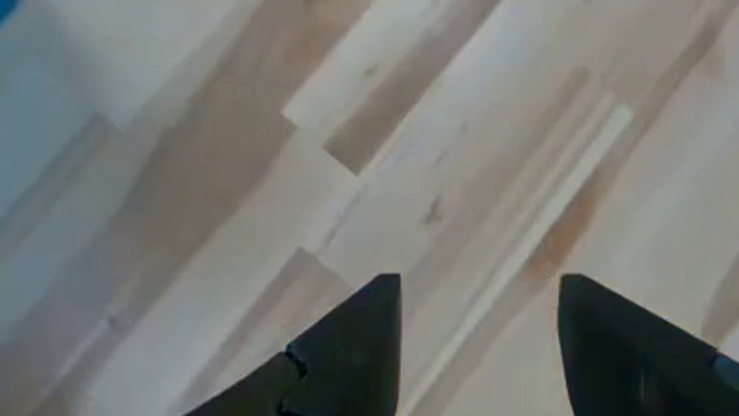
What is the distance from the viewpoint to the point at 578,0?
28.8cm

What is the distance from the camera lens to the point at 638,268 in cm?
29.7

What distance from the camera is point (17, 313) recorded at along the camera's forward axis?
10.40 inches

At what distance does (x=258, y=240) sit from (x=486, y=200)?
0.106 m

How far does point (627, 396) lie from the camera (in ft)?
0.249

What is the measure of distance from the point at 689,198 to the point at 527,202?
8.9 cm

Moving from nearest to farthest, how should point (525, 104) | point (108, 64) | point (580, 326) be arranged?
point (580, 326)
point (108, 64)
point (525, 104)

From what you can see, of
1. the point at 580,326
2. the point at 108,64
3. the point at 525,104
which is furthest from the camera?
the point at 525,104

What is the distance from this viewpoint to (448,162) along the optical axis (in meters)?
0.283

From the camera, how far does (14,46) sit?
25.9 cm

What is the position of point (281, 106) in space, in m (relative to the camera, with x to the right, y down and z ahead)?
(-0.038, -0.045, 0.273)

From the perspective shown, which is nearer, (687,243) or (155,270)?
(155,270)

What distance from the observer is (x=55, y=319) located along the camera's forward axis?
0.266 metres

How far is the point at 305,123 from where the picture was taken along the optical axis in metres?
0.275

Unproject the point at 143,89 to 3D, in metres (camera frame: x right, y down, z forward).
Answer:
(-0.094, -0.050, 0.266)

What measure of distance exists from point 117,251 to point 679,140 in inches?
10.68

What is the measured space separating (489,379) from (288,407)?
9.68 inches

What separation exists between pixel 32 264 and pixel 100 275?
0.026 metres

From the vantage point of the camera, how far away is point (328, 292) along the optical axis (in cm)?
27.9

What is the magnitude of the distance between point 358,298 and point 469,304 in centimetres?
20.2

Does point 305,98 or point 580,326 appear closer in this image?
point 580,326

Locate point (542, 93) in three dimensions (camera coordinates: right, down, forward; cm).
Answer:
(8.4, -5.6, 28.8)
